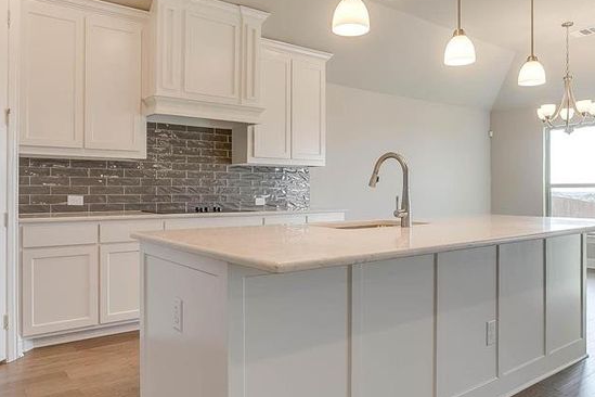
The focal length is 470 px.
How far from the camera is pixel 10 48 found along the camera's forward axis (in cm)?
299

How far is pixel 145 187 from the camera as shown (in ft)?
13.7

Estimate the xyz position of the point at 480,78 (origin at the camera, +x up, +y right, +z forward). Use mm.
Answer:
(1674, 2565, 6643)

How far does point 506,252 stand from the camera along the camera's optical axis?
2472 millimetres

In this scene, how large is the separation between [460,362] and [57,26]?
351cm

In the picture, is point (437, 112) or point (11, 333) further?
point (437, 112)

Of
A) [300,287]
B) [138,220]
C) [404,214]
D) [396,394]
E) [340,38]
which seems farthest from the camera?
[340,38]

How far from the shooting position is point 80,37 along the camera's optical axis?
3.60m

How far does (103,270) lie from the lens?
3449mm

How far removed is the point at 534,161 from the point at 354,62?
11.7 feet

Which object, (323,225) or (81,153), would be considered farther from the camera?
(81,153)

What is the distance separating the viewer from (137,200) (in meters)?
4.13

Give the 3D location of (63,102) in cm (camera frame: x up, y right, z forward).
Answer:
(71, -175, 352)

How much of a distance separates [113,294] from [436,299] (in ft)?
8.05

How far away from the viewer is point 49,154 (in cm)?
351

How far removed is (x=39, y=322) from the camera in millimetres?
3216

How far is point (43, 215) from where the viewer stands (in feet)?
11.4

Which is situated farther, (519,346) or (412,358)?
(519,346)

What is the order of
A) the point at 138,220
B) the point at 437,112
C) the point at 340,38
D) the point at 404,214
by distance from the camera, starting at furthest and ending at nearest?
the point at 437,112 > the point at 340,38 > the point at 138,220 > the point at 404,214

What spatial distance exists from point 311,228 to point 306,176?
3163 millimetres

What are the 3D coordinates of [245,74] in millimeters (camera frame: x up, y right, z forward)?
(1114, -469, 4256)

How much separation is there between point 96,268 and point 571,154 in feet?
21.6

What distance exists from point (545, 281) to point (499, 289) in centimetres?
53
